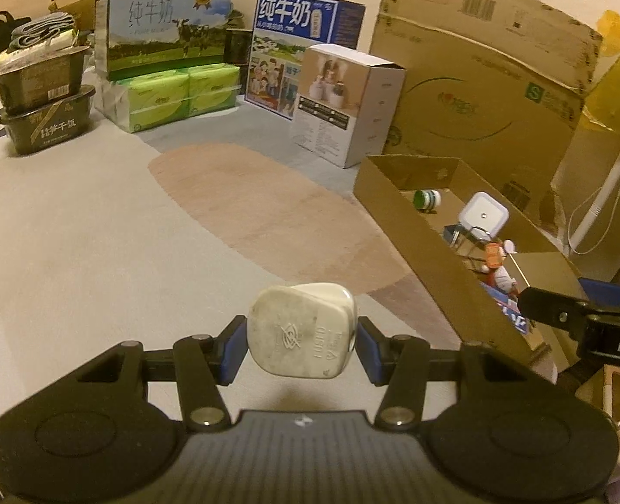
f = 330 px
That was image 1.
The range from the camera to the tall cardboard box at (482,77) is 42.0 cm.
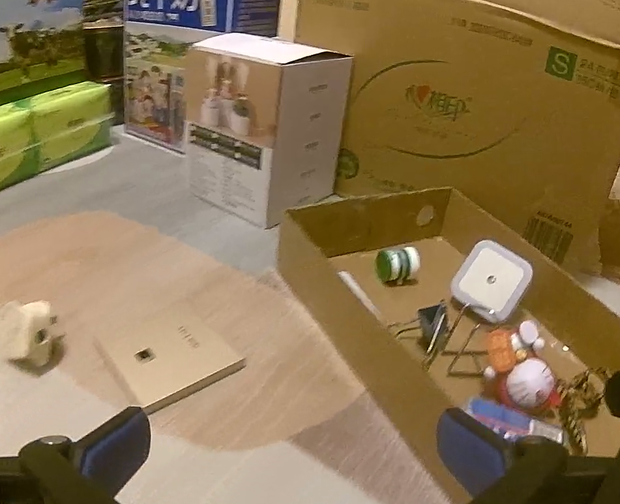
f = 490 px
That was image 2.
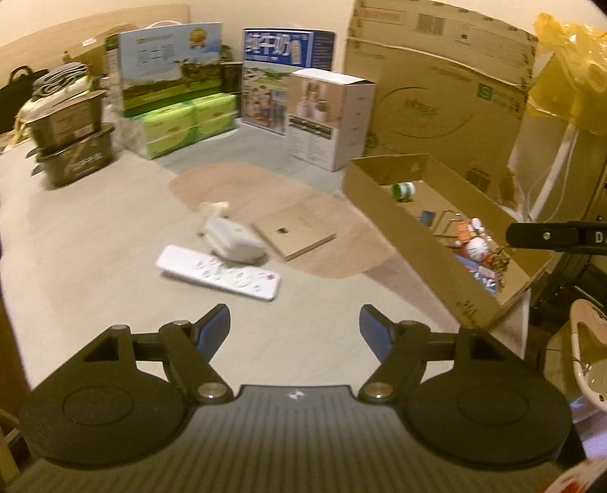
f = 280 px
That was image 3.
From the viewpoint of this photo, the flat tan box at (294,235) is 38.4 cm away.
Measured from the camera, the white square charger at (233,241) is 30.4 cm away.
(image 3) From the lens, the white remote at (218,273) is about 31.4 cm away.
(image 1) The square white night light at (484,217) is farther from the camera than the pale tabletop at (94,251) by 13.0 cm.
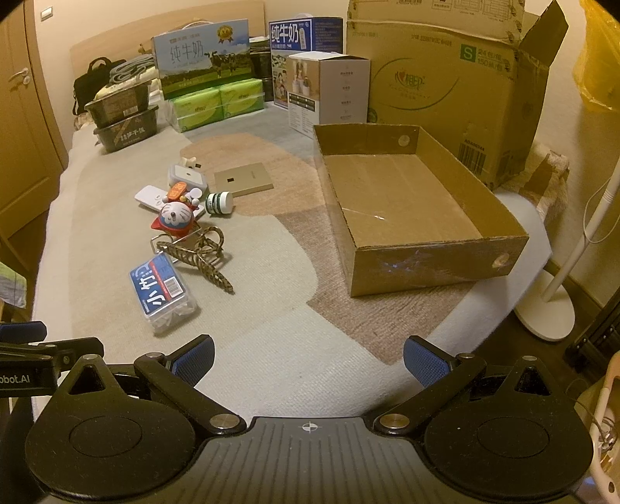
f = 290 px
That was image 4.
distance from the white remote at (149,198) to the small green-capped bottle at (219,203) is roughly 14.4 cm
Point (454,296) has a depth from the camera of 29.3 cm.
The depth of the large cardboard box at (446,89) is 39.4 cm.
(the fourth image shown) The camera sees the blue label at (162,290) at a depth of 26.7 cm.
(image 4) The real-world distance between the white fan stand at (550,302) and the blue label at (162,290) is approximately 114.7 cm.
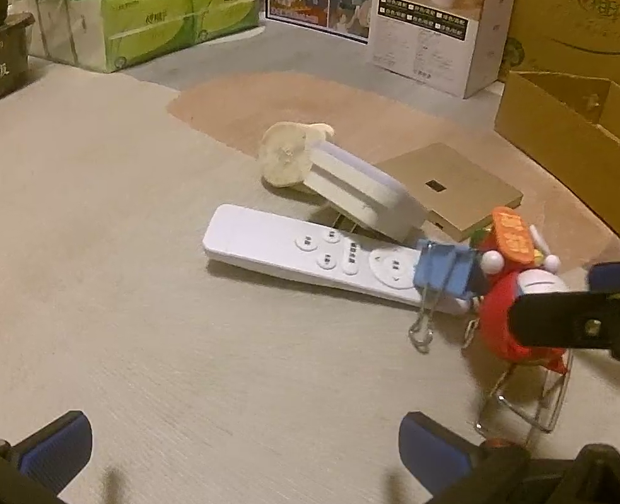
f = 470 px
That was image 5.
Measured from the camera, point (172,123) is 38.0 cm away.
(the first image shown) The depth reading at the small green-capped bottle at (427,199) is 45.9 cm.
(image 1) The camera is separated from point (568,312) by 12.4 cm.
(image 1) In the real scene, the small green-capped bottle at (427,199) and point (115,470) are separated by 48.4 cm, point to point.
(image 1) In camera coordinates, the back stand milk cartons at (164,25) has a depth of 46.2 cm.
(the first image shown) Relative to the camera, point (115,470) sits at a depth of 3.9 cm.
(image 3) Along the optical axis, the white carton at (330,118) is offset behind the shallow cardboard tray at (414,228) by 14.5 cm.
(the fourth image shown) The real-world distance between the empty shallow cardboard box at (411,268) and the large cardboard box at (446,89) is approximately 36.3 cm.
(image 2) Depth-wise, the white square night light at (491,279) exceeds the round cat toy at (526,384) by 10.4 cm.
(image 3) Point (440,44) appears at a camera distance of 39.2 cm.
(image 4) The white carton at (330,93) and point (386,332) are 47.3 cm apart.
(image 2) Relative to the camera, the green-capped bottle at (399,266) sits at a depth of 45.3 cm.
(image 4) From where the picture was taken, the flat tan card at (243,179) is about 44.9 cm away.
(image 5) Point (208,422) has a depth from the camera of 18.6 cm.
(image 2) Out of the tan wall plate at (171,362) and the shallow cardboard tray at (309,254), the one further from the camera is the shallow cardboard tray.
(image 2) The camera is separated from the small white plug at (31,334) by 30.3 cm.
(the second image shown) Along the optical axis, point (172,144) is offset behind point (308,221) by 22.3 cm.
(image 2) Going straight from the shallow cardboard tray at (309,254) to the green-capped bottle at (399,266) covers 10.2 cm.
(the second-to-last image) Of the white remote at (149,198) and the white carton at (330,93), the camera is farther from the white carton.
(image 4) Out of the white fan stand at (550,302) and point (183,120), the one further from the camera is the white fan stand at (550,302).
